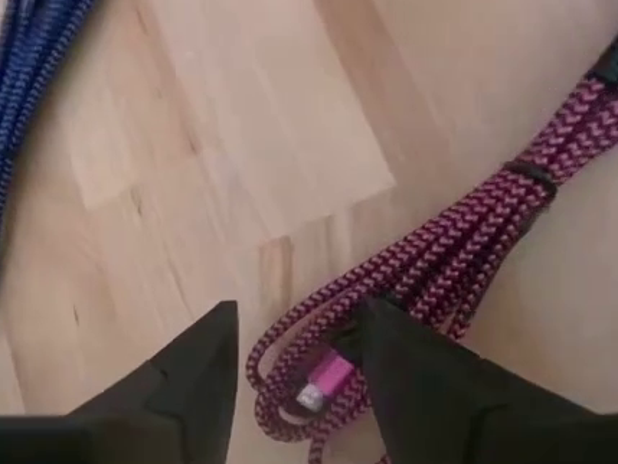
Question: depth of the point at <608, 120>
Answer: 10.2 centimeters

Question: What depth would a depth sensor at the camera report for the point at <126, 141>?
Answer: 14.5 centimeters

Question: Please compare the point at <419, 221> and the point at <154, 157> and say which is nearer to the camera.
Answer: the point at <419, 221>

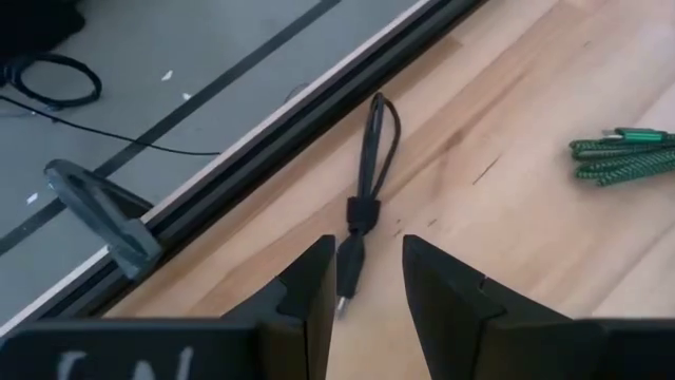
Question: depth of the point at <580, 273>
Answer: 17.7 centimeters

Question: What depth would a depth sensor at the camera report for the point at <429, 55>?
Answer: 24.7 centimeters

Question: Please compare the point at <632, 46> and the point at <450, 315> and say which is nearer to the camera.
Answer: the point at <450, 315>

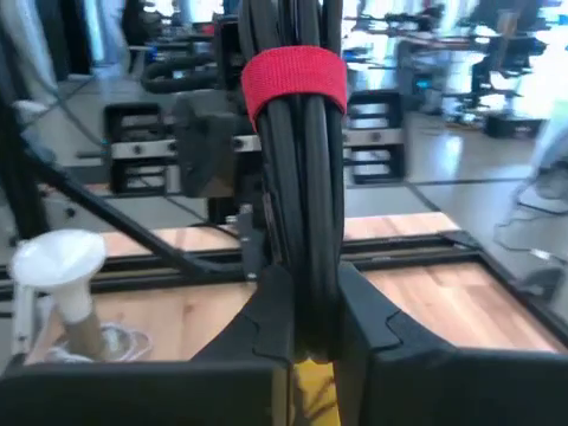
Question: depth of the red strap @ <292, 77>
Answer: 9.8 centimeters

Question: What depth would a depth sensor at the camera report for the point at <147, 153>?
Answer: 22.3 centimeters

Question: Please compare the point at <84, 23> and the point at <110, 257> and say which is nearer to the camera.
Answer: the point at <110, 257>

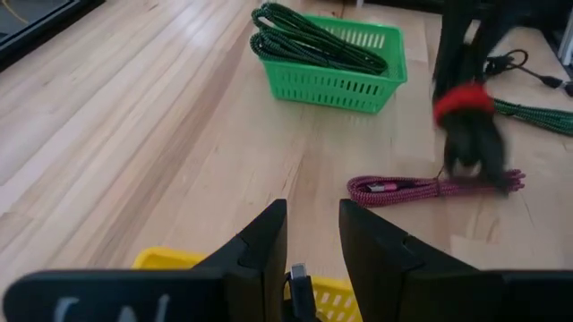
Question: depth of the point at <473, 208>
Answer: 26.4 centimeters

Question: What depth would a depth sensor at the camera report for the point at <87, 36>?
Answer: 41.2 centimeters

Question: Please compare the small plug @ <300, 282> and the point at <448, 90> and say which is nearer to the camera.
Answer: the small plug @ <300, 282>

